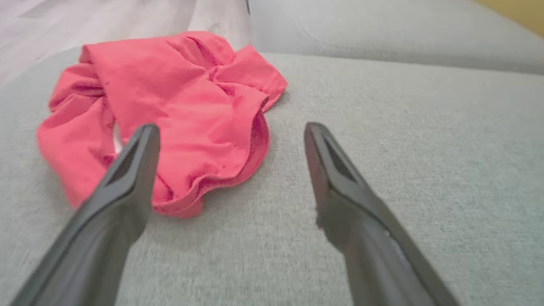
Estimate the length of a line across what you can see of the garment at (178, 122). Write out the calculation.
Actual size ≈ 15.3 cm
Opposite edges: (50, 110), (267, 131)
Apparent size = √((267 − 50)² + (131 − 110)²) = 218 px
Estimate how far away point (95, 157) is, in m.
0.21
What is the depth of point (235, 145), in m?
0.24
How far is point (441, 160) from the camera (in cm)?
27.5
